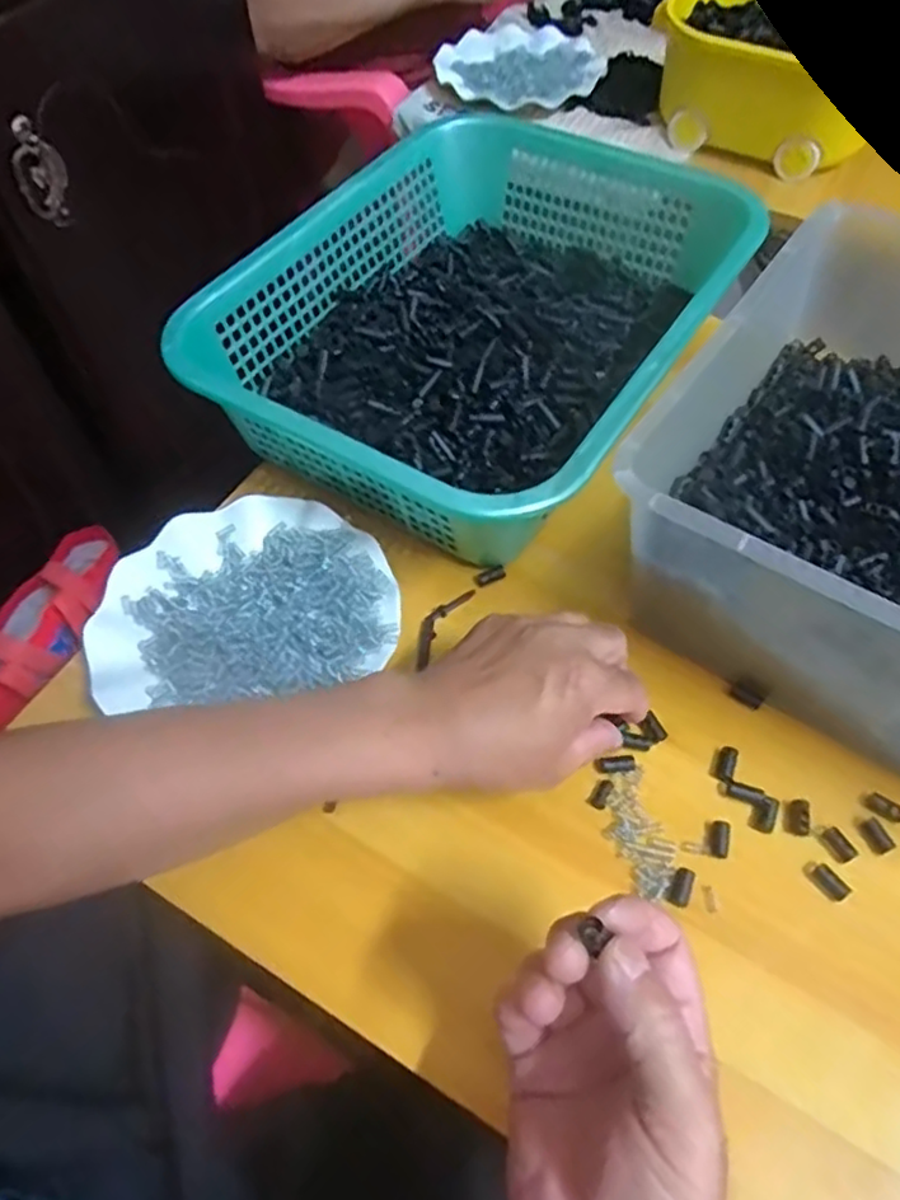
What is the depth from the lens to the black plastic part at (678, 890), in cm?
38.7
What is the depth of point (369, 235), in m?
0.515
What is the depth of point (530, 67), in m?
0.858
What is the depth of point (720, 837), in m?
0.399
